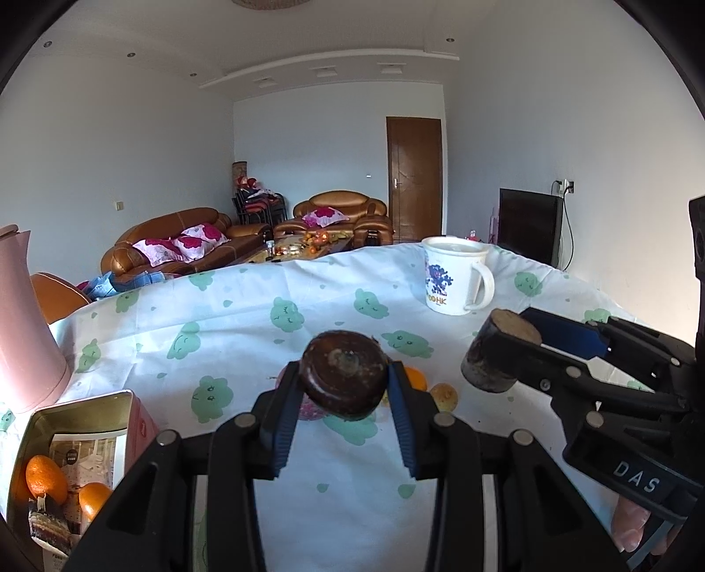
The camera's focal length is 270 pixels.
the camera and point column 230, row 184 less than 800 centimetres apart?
yes
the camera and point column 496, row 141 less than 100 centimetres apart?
no
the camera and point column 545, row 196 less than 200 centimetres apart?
yes
